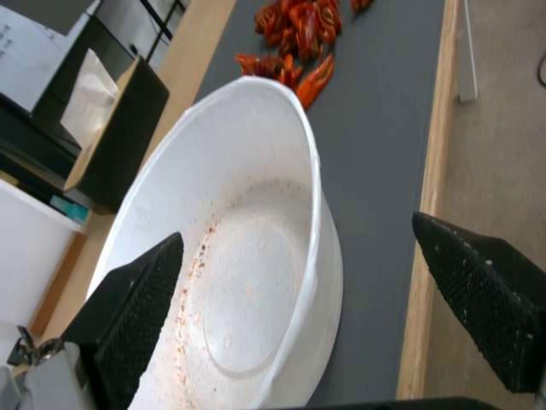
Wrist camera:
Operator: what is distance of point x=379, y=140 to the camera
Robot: 257 millimetres
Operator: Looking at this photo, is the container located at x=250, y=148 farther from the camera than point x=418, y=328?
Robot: yes
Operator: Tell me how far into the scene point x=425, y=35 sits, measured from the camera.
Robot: 276 millimetres
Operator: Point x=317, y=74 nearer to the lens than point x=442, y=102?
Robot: no
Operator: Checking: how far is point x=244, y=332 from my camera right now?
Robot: 255 millimetres
